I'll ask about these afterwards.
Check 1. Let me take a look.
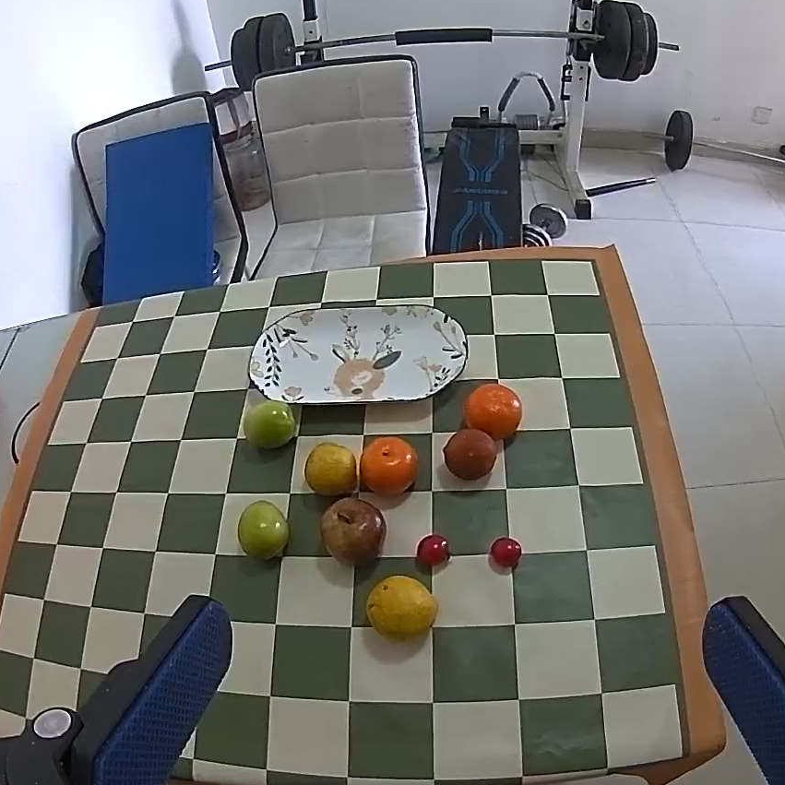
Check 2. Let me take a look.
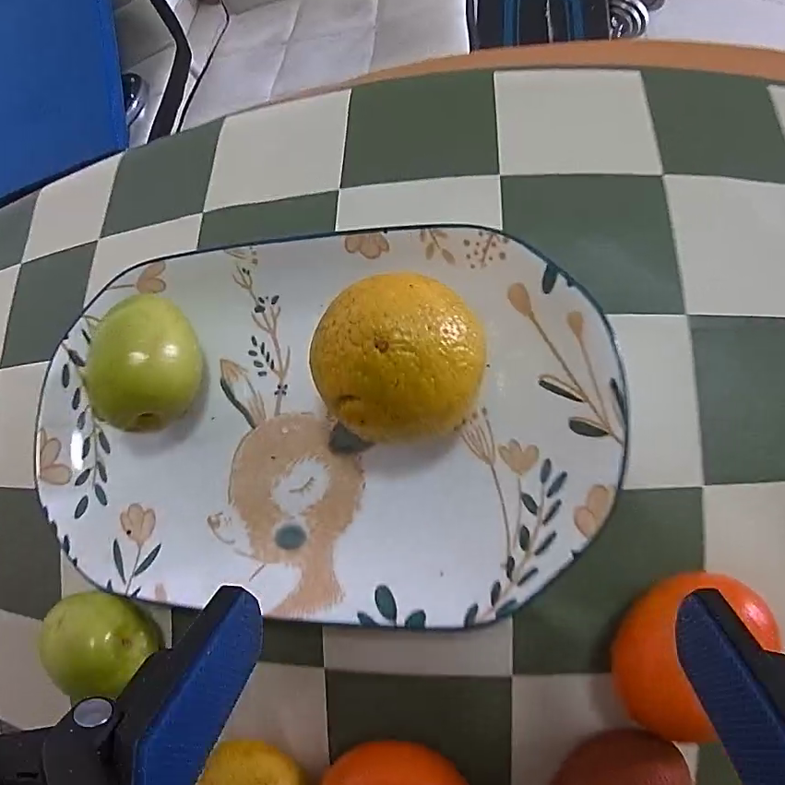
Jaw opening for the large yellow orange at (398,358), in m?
~0.061 metres
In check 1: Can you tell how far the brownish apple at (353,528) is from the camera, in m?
~0.540 metres
